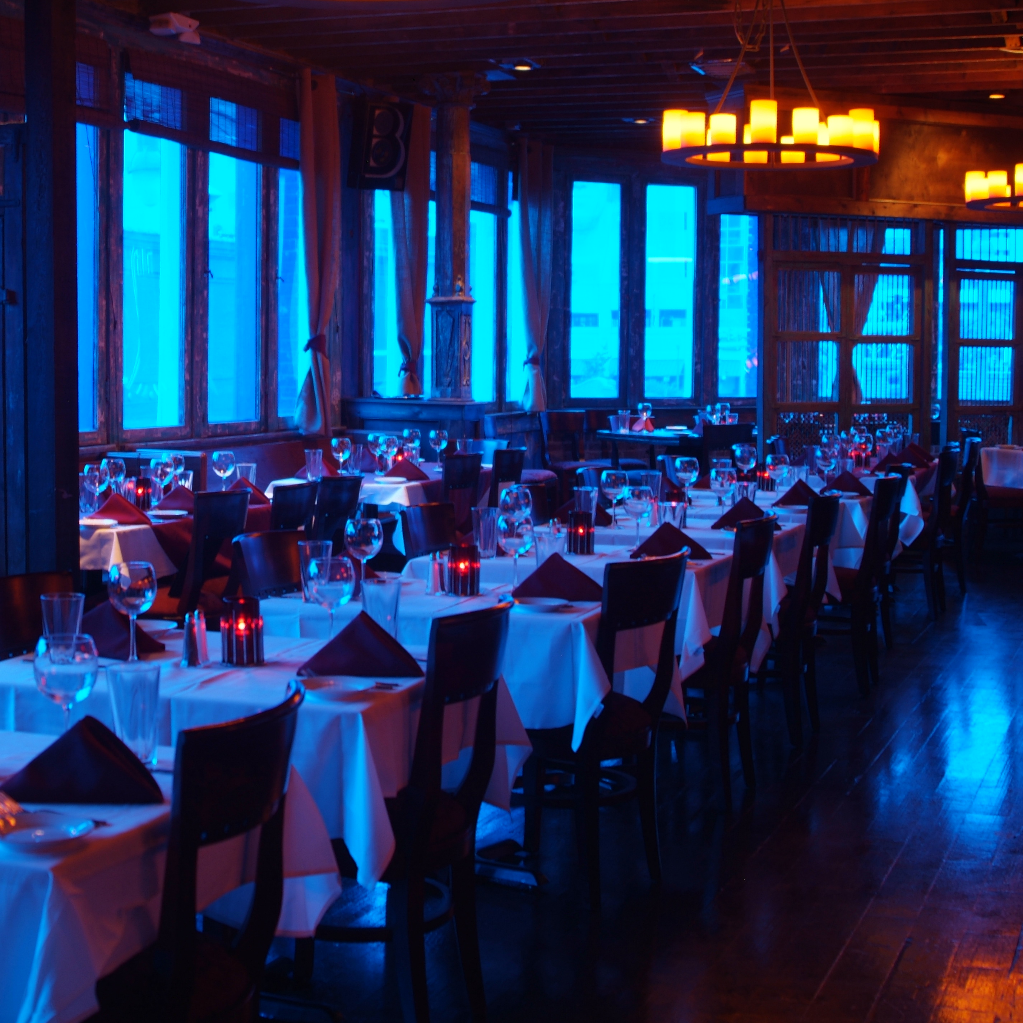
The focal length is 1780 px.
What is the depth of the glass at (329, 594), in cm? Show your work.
Opposite edges: (322, 558), (334, 637)
True size ≈ 17.7 cm
Size in the image = √((334 − 322)² + (637 − 558)²) = 80 px
Depth = focal length × true size ÷ size in the image = 1780 × 17.7 ÷ 80 = 393.8 cm
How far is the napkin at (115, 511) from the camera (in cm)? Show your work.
Opposite edges: (92, 514), (150, 525)
True size ≈ 24.3 cm
Size in the image = √((150 − 92)² + (525 − 514)²) = 59 px
Depth = focal length × true size ÷ size in the image = 1780 × 24.3 ÷ 59 = 733.1 cm
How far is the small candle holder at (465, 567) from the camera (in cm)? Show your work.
Opposite edges: (464, 544), (463, 596)
True size ≈ 14.7 cm
Size in the image = √((464 − 463)² + (596 − 544)²) = 52 px
Depth = focal length × true size ÷ size in the image = 1780 × 14.7 ÷ 52 = 503.2 cm
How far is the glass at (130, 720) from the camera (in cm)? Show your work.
Opposite edges: (134, 660), (149, 768)
True size ≈ 17.8 cm
Size in the image = √((149 − 134)² + (768 − 660)²) = 109 px
Depth = focal length × true size ÷ size in the image = 1780 × 17.8 ÷ 109 = 290.7 cm
